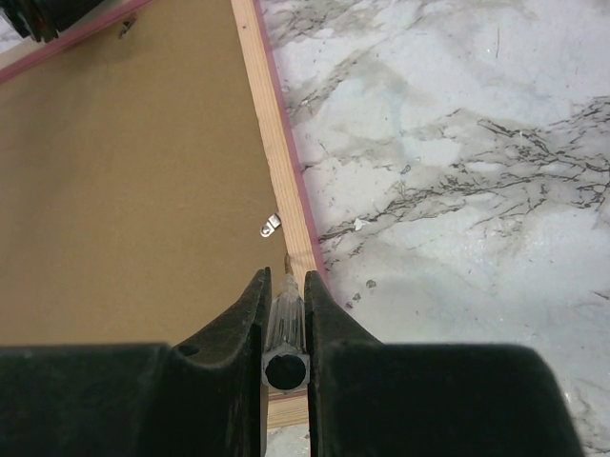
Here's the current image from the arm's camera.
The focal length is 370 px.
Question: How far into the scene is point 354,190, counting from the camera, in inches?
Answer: The depth is 9.3 in.

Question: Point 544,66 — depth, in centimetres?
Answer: The depth is 21.3 cm.

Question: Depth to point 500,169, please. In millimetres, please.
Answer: It's about 213 mm away.

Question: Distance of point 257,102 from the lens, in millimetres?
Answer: 242 mm, roughly.

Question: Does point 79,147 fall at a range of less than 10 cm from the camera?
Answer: no

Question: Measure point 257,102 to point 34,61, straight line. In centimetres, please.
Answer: About 22.8 cm apart.

